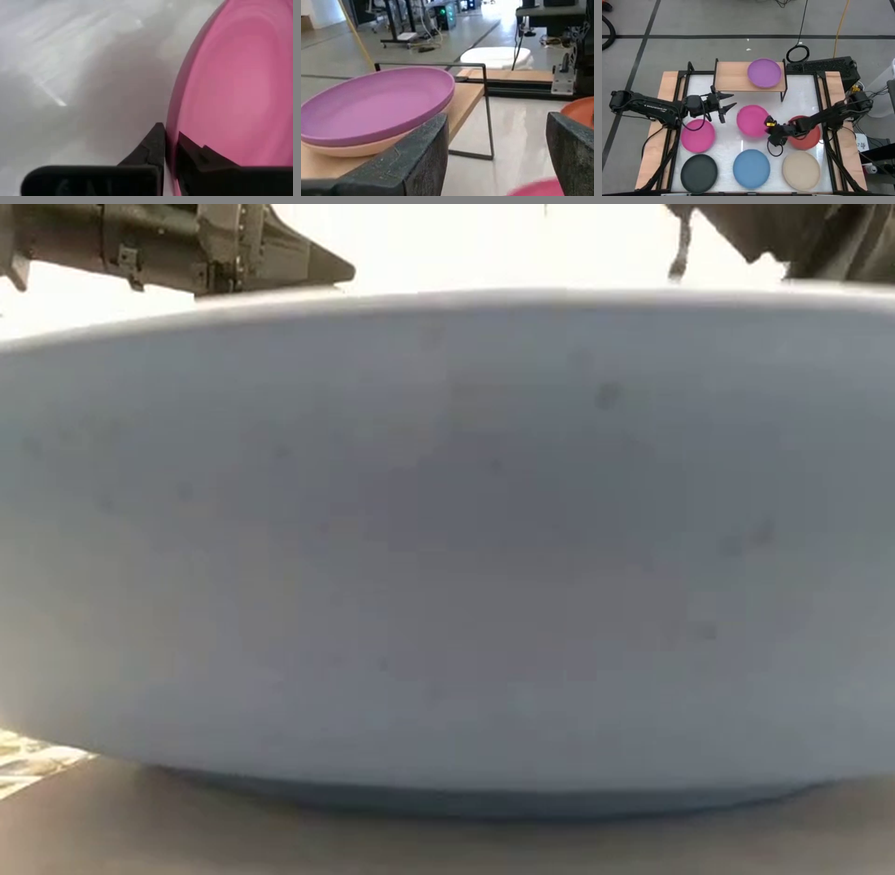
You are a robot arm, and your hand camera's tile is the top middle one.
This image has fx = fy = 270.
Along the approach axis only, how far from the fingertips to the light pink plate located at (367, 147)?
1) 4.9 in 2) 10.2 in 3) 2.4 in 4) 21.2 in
1
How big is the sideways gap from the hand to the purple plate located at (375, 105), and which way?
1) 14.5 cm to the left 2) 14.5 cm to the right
1
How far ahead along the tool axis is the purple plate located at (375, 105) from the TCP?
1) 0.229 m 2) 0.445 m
1
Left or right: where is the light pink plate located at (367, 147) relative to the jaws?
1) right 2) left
2
